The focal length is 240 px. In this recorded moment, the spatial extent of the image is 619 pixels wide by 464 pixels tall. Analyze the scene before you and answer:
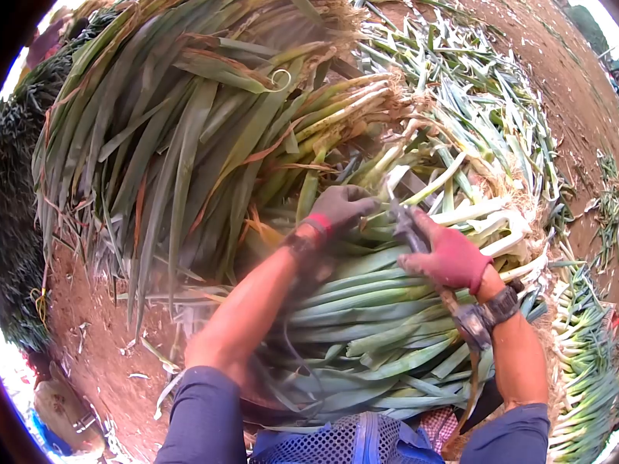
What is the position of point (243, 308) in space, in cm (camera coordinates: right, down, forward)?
(-7.9, 8.9, 26.1)

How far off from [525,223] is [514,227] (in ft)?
0.128

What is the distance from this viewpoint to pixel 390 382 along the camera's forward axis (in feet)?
1.039

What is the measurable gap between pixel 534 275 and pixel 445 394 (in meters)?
0.362

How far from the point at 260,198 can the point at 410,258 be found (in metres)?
0.279

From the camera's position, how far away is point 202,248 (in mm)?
392

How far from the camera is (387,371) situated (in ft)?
1.009

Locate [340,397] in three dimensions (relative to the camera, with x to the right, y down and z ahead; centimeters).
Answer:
(4.1, 25.6, 30.0)

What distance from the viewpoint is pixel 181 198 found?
31.2cm

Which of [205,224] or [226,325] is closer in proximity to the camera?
[226,325]

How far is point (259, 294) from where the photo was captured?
10.91 inches

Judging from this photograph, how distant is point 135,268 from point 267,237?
244 mm

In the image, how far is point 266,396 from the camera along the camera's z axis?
282 mm

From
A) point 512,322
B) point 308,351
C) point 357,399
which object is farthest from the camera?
point 308,351

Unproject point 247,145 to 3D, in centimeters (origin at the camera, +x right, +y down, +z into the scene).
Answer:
(-10.0, -13.7, 35.2)

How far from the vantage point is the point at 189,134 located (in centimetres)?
29.8

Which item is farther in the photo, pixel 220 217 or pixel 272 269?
pixel 220 217

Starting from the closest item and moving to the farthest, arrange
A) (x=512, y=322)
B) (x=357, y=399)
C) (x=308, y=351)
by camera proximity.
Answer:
(x=512, y=322) < (x=357, y=399) < (x=308, y=351)

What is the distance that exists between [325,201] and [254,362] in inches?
10.52

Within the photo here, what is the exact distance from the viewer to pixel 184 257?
38.7cm

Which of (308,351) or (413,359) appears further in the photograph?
(308,351)

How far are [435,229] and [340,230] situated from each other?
141 mm

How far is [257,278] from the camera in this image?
0.291 metres
